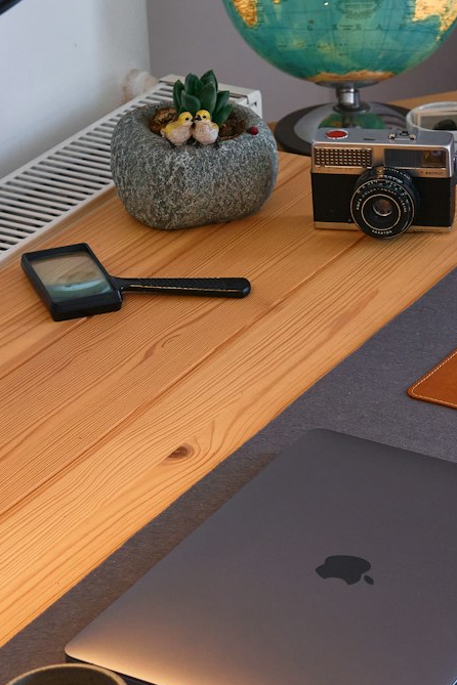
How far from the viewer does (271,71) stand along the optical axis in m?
2.06

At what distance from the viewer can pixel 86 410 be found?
3.61 ft

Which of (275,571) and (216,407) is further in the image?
(216,407)

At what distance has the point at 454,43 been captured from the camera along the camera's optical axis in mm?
2297

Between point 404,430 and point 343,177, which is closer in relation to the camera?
point 404,430

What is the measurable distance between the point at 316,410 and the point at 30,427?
199 mm

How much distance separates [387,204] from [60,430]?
373mm

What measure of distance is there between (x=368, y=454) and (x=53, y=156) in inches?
23.9

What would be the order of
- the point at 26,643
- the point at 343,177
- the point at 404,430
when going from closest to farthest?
the point at 26,643
the point at 404,430
the point at 343,177

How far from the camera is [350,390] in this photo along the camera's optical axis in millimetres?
1094

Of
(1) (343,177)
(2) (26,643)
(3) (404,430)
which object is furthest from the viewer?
(1) (343,177)

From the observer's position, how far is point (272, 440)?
1.04 m

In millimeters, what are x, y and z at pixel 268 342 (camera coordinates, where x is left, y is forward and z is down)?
(-31, 1172, 0)

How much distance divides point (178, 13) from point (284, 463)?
3.30ft

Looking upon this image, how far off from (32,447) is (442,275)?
0.38 meters

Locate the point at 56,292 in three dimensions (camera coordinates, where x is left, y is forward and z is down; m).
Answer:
(0.14, 1.24, -0.04)

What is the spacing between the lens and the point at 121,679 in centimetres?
76

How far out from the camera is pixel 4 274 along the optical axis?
130 centimetres

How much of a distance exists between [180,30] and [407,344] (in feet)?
2.81

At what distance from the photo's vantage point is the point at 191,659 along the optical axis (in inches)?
32.8

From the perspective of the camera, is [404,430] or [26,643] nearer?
[26,643]

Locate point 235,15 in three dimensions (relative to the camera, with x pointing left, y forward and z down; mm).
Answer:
(-7, 1554, -328)

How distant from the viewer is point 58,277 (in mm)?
1269
